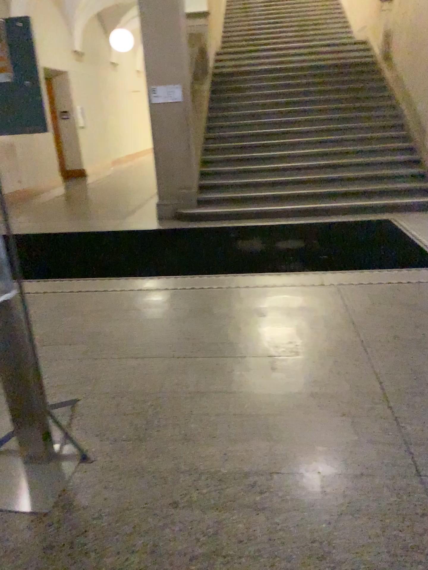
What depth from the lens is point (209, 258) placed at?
489 cm

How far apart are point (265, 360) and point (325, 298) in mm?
1071

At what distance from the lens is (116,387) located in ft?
8.78

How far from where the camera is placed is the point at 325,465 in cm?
200

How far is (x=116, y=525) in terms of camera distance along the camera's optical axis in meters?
1.77

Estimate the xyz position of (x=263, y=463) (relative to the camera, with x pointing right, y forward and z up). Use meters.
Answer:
(0.22, 2.03, -0.80)

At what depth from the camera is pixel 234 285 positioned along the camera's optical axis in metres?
4.16

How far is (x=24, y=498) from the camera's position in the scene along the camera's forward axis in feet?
6.29

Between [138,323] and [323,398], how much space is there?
1578 millimetres

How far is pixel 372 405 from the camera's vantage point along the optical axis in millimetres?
2377

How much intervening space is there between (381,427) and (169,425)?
101cm

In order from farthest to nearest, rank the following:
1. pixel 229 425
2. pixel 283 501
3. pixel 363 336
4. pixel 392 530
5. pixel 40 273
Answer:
1. pixel 40 273
2. pixel 363 336
3. pixel 229 425
4. pixel 283 501
5. pixel 392 530

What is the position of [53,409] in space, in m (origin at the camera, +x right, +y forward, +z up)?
(-0.84, 2.49, -0.69)

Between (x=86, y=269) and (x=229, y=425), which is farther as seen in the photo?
(x=86, y=269)

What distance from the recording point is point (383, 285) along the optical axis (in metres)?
3.88

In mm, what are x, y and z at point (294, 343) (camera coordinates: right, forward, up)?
(527, 3057, -417)

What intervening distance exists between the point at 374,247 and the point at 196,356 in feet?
8.77

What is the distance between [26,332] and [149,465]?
2.58 feet

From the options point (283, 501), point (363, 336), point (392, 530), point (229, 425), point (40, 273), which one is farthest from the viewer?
point (40, 273)

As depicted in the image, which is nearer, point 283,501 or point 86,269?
point 283,501

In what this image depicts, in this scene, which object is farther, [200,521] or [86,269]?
[86,269]

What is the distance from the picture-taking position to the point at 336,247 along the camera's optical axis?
4.91 m

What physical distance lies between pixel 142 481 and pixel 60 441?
1.66ft
